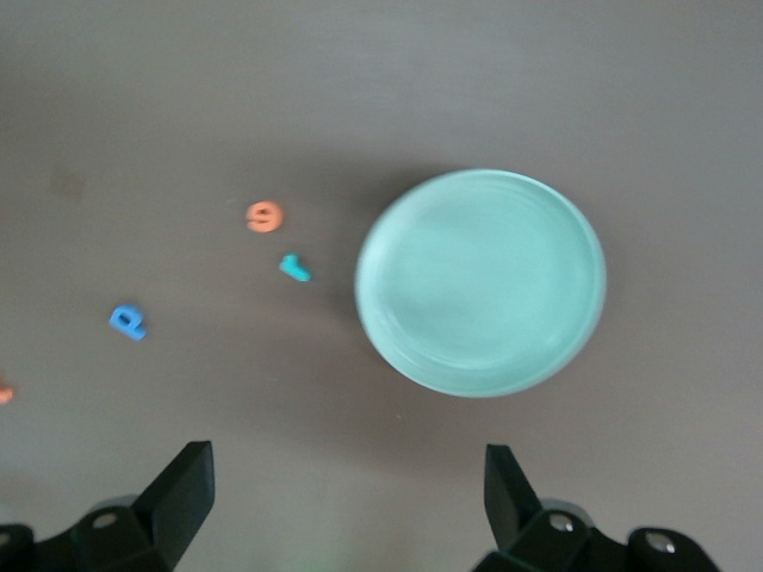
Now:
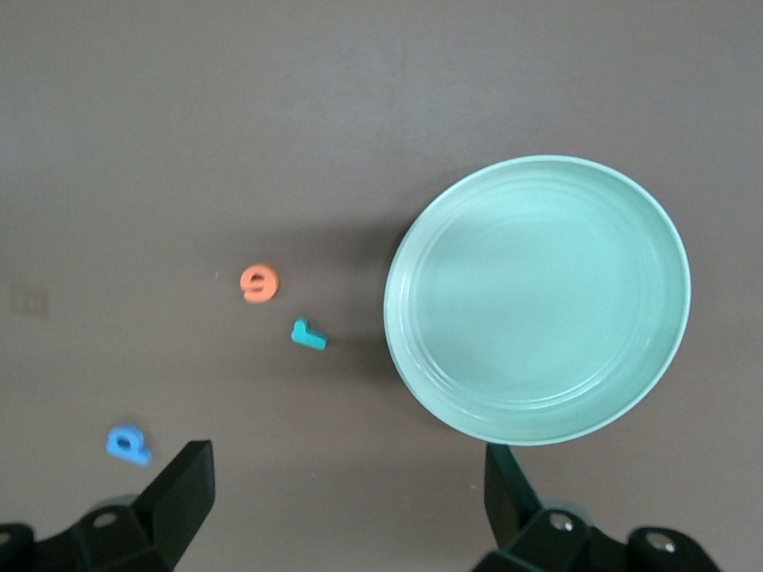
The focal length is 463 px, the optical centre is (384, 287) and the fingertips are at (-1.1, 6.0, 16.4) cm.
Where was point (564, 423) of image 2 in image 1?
[479, 383]
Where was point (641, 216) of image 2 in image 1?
[578, 239]
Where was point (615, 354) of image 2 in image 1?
[531, 339]
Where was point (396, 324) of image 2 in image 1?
[367, 277]
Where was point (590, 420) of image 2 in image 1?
[499, 384]
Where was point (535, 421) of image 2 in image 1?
[458, 376]
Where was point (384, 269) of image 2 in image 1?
[367, 226]
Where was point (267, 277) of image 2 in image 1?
[273, 213]
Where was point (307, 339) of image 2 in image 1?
[293, 271]
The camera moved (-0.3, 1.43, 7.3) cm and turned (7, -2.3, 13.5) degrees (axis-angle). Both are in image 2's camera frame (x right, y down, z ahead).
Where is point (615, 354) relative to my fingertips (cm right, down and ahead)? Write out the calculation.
In image 1: (531, 339)
Lens distortion: small
Corrected for the turn = (531, 339) rotated by (-7, 2.3, -13.5) degrees = (569, 358)
Shift in x = 569 - 615 = -46 px
Pixels from centre = 569 - 384 = 185 px
Depth = (focal length · move right - pixels from centre · move ahead) / shift = (463 · (-0.3) - 185 · 7.3) / (-46) = (-138.9 - 1350.5) / (-46) = -1489.4 / (-46) = 32.4 cm
Right of the camera = (x - centre x) · depth / focal length = (615 - 384) · 32.4 / 463 = 16.2 cm
Down from the camera = (y - centre y) · depth / focal length = (354 - 287) · 32.4 / 463 = 4.7 cm
Offset = (right, down, depth) - fingertips = (16.2, 4.7, 32.4) - (-1.1, 6.0, 16.4) = (17.3, -1.3, 16.0) cm
Would the fingertips close on that exact spot? no
